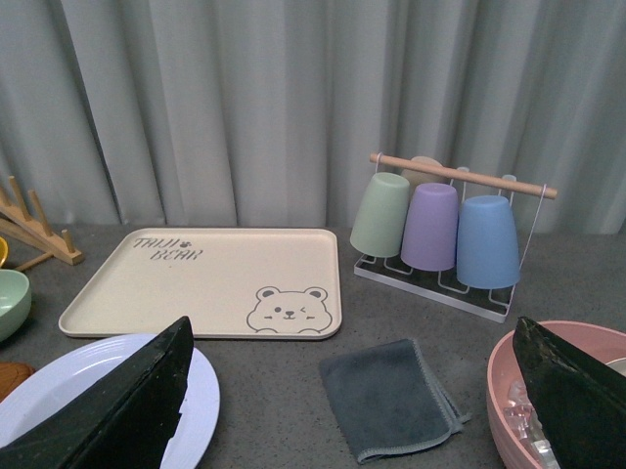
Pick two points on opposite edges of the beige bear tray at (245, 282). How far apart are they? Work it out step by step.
Actual span ≈ 38.6 cm
Edge pixels: (87, 284), (338, 284)
Span in the image = 338 - 87 = 251 px
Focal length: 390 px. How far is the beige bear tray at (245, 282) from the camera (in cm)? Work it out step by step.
Distance = focal length * actual span / span in the image = 390 * 38.6 / 251 = 60.0 cm
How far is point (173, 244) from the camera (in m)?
0.705
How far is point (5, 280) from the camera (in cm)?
54.1
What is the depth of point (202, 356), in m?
0.437
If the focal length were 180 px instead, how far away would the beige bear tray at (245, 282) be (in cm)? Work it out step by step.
Distance = focal length * actual span / span in the image = 180 * 38.6 / 251 = 27.7 cm
